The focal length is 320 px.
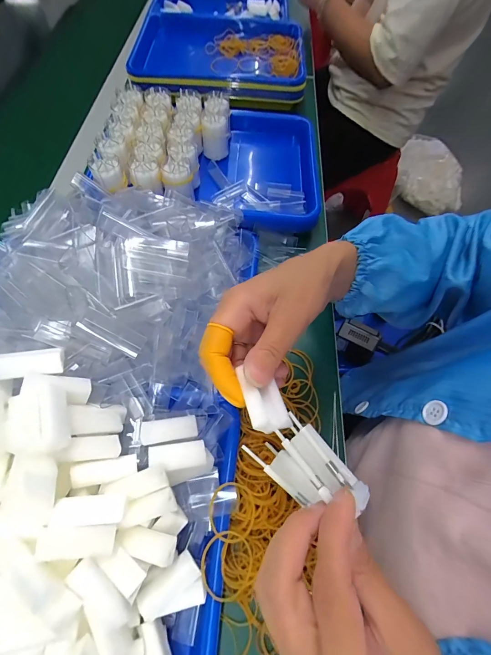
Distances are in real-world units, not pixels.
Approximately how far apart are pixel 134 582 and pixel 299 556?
0.129 m

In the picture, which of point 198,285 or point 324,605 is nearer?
point 324,605

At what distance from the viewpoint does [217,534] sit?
0.263 meters

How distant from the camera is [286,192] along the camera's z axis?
1.576ft

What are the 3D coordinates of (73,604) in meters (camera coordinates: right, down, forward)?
(-0.106, 0.171, 0.198)

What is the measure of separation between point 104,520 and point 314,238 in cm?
40.9

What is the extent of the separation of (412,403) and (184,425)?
20.1 cm

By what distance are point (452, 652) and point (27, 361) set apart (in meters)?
0.333

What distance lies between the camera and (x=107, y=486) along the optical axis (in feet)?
0.790

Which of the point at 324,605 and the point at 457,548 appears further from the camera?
the point at 457,548

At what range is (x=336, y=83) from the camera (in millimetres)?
995

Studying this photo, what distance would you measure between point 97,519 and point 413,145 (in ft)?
6.059

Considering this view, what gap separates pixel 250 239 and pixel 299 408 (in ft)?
0.771

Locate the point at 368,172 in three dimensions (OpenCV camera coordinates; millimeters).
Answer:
(392, -493, 1025)

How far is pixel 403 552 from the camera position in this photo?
0.761 feet

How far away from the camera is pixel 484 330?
28.4cm

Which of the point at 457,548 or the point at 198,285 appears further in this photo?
the point at 198,285

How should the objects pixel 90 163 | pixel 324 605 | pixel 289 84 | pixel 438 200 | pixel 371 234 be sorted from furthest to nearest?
pixel 438 200 → pixel 289 84 → pixel 90 163 → pixel 371 234 → pixel 324 605

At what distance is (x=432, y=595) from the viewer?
20.7cm

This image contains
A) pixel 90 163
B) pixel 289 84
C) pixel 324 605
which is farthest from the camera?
pixel 289 84

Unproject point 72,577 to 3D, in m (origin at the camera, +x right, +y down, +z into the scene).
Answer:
(-0.112, 0.161, 0.207)

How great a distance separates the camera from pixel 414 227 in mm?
305

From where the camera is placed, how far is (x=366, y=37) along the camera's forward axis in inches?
35.15
